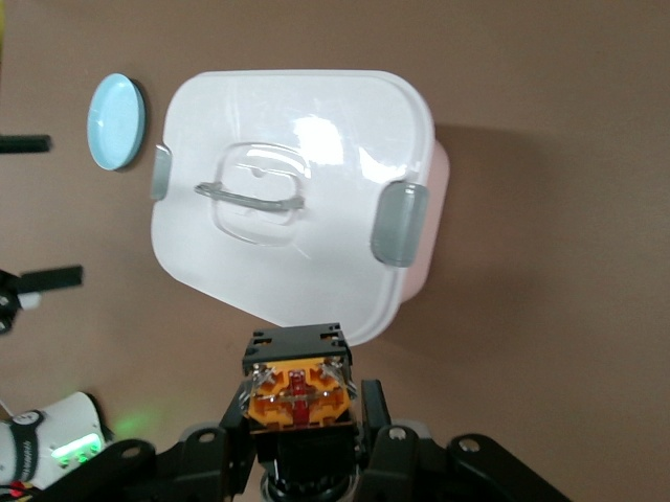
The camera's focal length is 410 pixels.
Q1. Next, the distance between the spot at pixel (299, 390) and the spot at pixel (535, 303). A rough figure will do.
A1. Roughly 348 millimeters in a straight line.

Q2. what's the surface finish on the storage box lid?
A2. Smooth and glossy, with bright light reflections

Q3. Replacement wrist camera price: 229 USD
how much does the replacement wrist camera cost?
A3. The replacement wrist camera costs 229 USD.

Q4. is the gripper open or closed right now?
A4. I can't tell for sure, because the gripper's jaws aren't clearly visible in this view.

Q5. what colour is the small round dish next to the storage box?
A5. The small dish is light blue.

